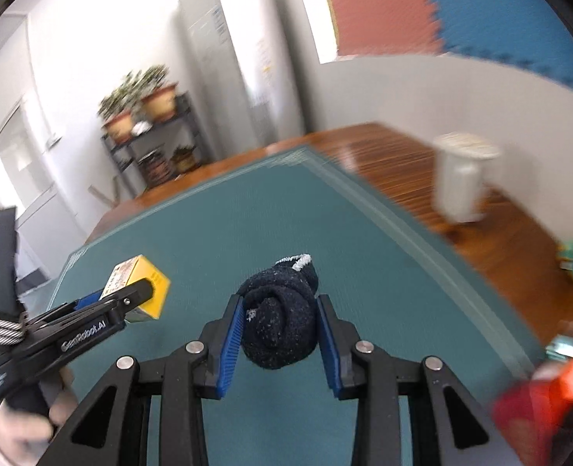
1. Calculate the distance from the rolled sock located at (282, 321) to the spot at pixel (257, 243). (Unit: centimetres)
22.1 centimetres
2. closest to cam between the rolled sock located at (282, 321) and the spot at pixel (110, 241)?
The rolled sock located at (282, 321)
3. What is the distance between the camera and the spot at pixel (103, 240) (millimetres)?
492 millimetres
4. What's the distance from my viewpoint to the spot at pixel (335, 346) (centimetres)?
7.7 centimetres
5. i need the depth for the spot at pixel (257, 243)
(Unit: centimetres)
32.7 centimetres
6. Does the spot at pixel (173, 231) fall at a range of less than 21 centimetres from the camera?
No
